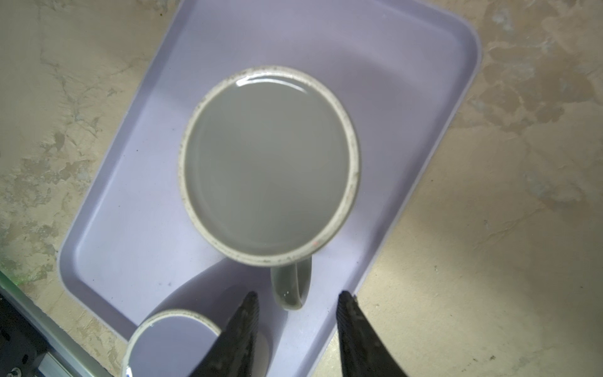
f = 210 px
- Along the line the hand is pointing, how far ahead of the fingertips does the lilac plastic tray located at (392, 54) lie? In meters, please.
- Roughly 0.155 meters.
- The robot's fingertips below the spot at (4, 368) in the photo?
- No.
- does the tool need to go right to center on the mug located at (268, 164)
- No.
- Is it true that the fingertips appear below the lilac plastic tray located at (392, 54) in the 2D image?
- Yes.
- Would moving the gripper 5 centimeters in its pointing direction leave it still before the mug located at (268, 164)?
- No.
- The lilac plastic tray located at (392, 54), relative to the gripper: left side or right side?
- Right.
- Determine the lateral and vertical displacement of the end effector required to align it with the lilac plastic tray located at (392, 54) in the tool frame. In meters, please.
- Right by 0.087 meters and up by 0.100 meters.
